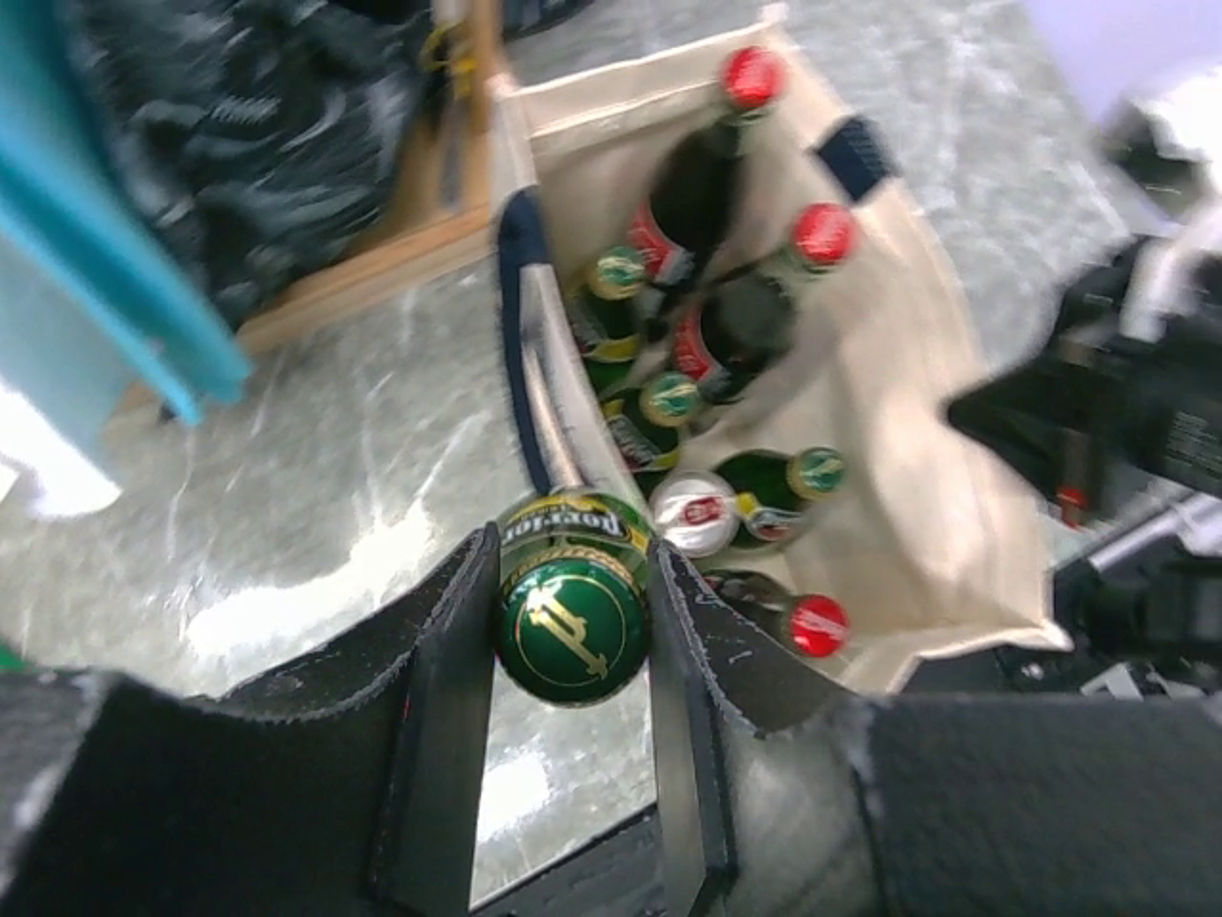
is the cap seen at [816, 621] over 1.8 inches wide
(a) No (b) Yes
a
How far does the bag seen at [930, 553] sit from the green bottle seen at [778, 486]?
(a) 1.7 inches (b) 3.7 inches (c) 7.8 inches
b
